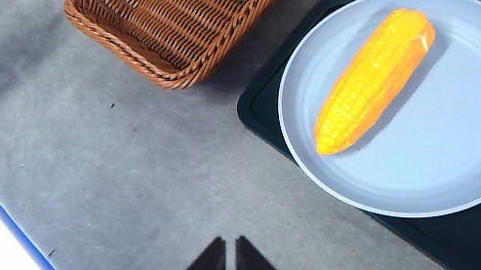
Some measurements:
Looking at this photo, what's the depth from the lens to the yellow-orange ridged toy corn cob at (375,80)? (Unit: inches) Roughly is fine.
About 13 inches
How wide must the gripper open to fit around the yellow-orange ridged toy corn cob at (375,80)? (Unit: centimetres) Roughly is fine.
About 4 centimetres
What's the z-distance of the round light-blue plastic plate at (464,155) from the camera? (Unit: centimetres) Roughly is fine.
About 34 centimetres
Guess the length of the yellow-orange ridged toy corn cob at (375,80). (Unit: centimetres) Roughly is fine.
About 13 centimetres
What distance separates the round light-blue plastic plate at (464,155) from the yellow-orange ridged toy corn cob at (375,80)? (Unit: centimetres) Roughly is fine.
About 9 centimetres
